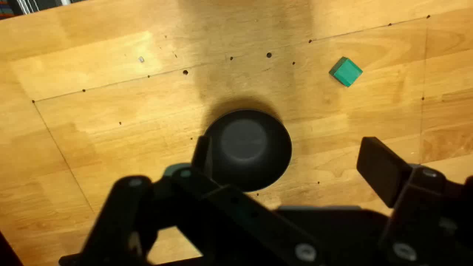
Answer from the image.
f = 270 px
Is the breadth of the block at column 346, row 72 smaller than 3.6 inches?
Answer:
yep
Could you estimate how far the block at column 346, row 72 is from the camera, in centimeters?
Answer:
Looks like 44.8 centimeters.
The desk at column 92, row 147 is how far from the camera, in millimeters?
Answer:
Roughly 497 millimeters.
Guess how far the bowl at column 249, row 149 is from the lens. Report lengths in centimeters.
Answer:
It's about 50.3 centimeters away.
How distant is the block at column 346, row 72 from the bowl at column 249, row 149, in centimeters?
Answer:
That's roughly 21.2 centimeters.
